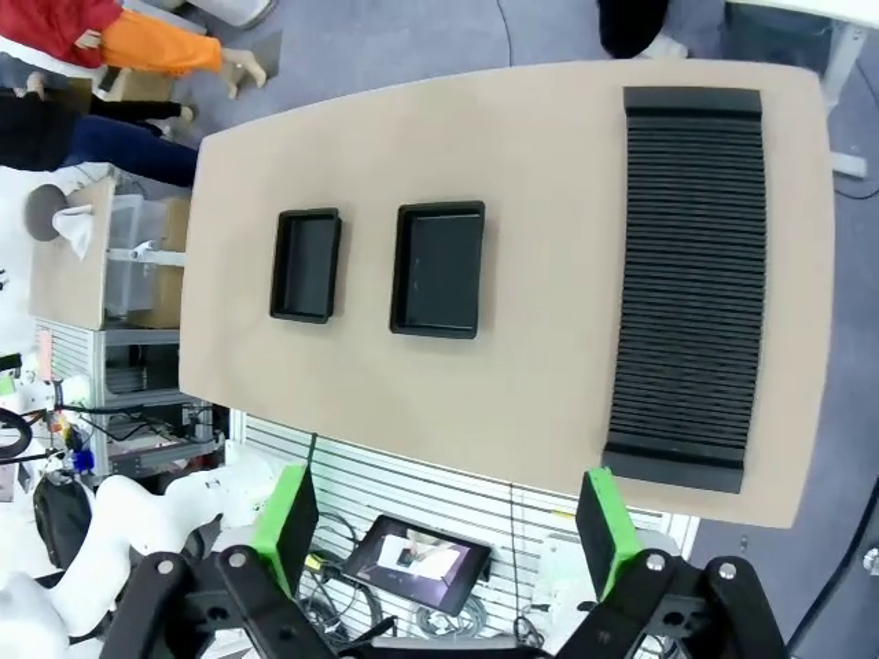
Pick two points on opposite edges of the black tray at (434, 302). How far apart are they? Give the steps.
Physical span ≈ 12.5 cm
Edge pixels: (396, 265), (480, 271)
Apparent span = √((480 − 396)² + (271 − 265)²) = 84 px
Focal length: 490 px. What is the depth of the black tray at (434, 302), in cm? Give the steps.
Depth = focal length × physical span ÷ apparent span = 490 × 12.5 ÷ 84 = 72.9 cm
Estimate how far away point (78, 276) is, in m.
1.628
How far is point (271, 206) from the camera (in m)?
0.876
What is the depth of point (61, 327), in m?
1.777
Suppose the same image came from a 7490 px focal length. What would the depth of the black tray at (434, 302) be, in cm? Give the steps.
Depth = focal length × physical span ÷ apparent span = 7490 × 12.5 ÷ 84 = 1114.6 cm
